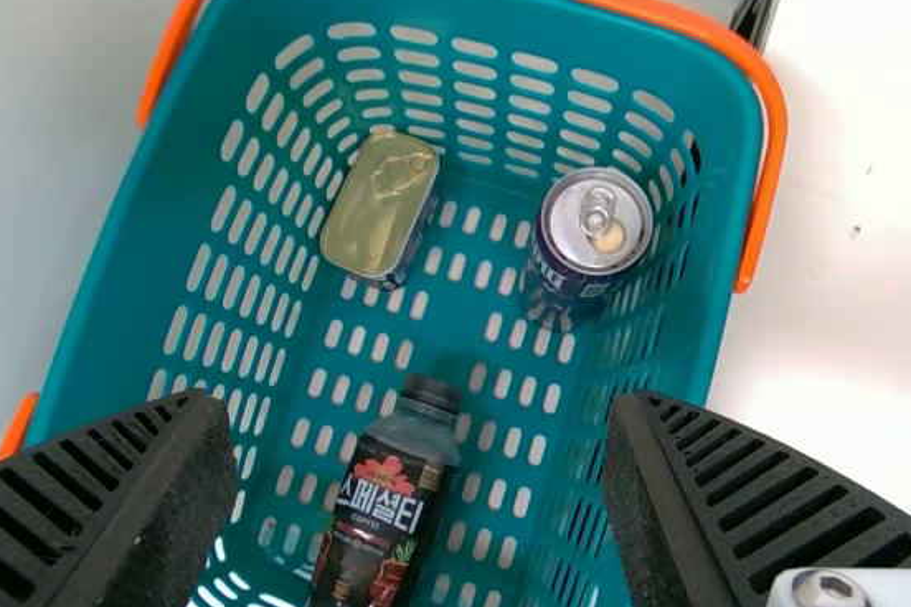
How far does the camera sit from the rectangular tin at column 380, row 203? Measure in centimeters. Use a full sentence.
The rectangular tin at column 380, row 203 lies at roughly 43.2 centimeters from the camera.

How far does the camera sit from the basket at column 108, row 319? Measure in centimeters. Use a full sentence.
The basket at column 108, row 319 lies at roughly 27.8 centimeters from the camera.

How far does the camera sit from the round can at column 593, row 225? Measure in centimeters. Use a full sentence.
The round can at column 593, row 225 lies at roughly 31.5 centimeters from the camera.

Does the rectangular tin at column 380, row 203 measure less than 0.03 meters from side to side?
No.

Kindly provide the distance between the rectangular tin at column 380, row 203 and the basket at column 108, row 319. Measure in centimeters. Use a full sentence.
Measured point to point, the rectangular tin at column 380, row 203 and the basket at column 108, row 319 are 20.1 centimeters apart.

